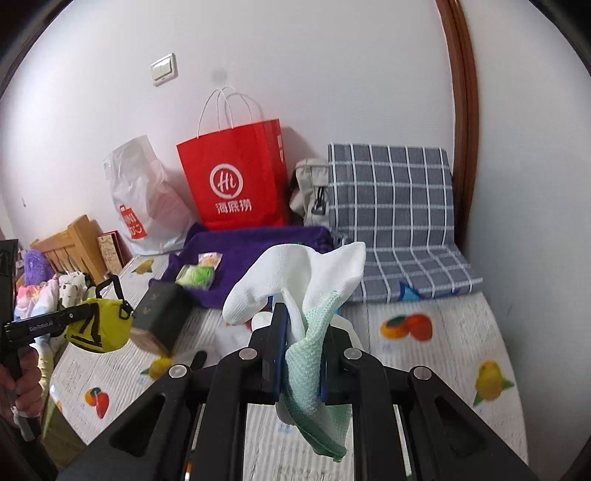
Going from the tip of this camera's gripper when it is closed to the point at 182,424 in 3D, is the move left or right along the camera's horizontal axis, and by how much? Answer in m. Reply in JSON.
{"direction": "left", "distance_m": 0.036}

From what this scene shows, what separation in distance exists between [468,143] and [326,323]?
630 millimetres

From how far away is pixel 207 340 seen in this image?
32.8 centimetres

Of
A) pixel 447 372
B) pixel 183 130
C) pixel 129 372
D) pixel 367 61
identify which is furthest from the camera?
pixel 183 130

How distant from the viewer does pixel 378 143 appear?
0.51 meters

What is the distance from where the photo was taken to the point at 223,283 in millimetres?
431

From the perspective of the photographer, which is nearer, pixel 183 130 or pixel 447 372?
pixel 447 372

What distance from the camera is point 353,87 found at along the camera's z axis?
1.438 feet

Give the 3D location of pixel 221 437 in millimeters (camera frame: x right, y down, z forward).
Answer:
(-20, 47, 40)

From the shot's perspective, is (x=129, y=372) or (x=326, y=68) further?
(x=326, y=68)

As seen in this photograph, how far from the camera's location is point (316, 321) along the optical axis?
0.09 m

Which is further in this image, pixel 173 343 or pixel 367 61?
pixel 367 61

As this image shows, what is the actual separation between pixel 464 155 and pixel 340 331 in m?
0.62

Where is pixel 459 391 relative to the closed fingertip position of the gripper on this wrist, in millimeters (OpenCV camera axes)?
(206, 145, 70)

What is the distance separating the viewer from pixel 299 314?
0.10 metres

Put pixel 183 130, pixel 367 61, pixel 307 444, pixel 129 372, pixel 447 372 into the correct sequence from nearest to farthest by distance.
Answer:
pixel 307 444, pixel 447 372, pixel 129 372, pixel 367 61, pixel 183 130

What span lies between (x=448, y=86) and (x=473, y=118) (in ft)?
0.35

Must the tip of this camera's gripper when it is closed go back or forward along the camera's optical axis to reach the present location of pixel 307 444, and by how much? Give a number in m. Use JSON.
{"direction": "forward", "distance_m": 0.061}

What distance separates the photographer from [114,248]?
2.447 ft

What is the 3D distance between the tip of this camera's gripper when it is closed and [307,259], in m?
0.03

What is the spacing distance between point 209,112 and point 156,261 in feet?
1.41

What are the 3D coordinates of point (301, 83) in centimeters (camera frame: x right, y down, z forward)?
(0.4, -41.0, 44.4)

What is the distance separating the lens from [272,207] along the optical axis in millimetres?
512

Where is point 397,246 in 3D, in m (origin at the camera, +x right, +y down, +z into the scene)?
(0.195, -0.010, 0.428)

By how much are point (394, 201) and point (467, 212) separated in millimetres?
313

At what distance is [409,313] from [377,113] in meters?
0.47

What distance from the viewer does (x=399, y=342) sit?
284mm
